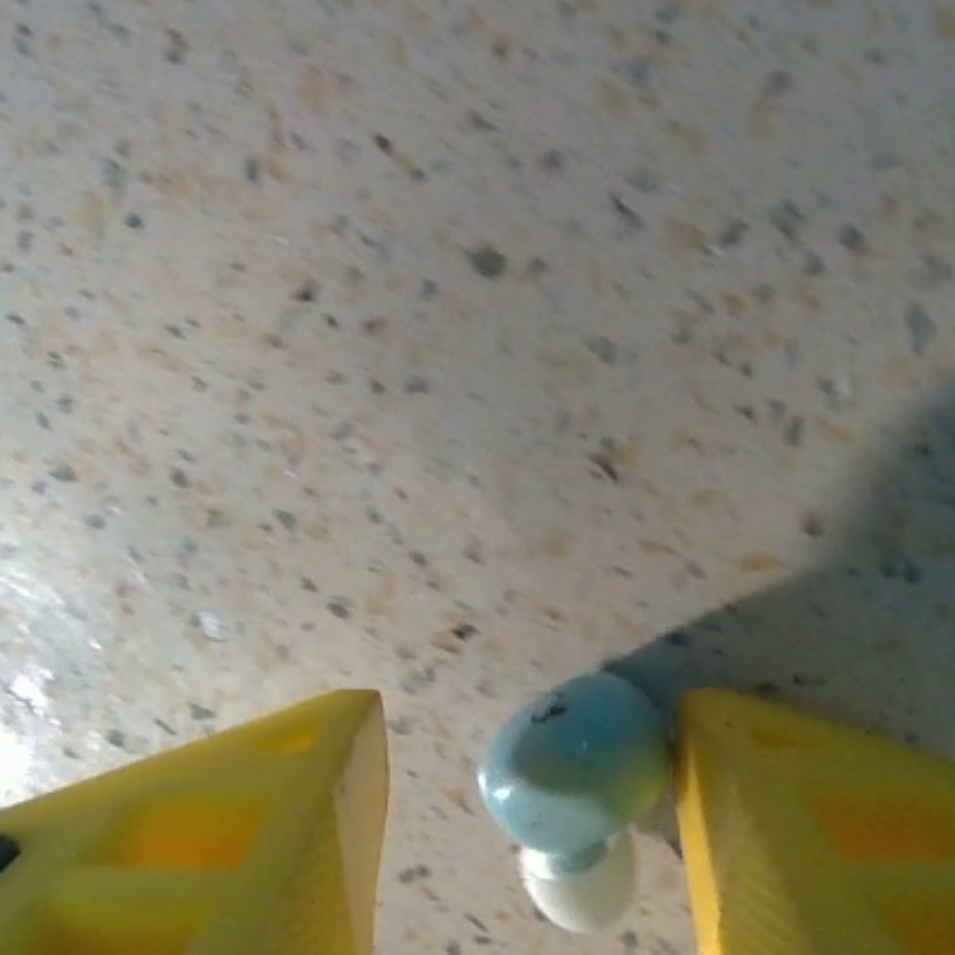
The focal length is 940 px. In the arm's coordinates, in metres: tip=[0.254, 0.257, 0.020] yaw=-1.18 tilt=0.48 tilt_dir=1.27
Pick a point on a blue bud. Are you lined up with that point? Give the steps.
Blue bud: pixel (570, 759)
Spot straight below the gripper: (529, 738)
Error right in the image ~ 0.005 m
Error up in the image ~ -0.001 m
Image right, in the arm's axes = (cos(yaw), sin(yaw)) = (cos(-1.18), sin(-1.18)) = (0.381, -0.925)
Image up, in the arm's axes = (-sin(yaw), cos(yaw)) = (0.925, 0.381)
Move = error right * image right + error up * image up = 0.005 * (0.381, -0.925) + (-0.001) * (0.925, 0.381) = (0.001, -0.005) m
New position = tip + move = (0.254, 0.257) + (0.001, -0.005) = (0.255, 0.252) m
Distance to move = sqrt(0.001**2 + (-0.005)**2) = 0.005 m
Lined up (within 0.02 m)? 0.005 < 0.02, so yes
